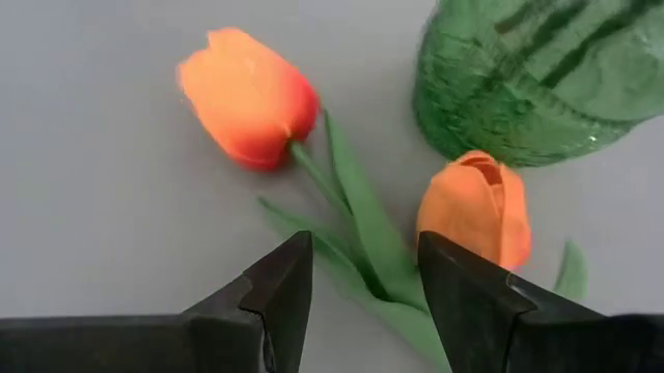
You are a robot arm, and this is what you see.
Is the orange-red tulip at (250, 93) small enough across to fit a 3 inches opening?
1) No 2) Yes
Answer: 2
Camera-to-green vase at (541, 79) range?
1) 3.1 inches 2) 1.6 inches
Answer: 1
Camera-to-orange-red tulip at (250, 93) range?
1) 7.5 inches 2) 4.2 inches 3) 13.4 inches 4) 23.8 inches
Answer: 2
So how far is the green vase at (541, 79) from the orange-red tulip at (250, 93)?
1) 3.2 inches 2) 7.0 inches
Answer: 1
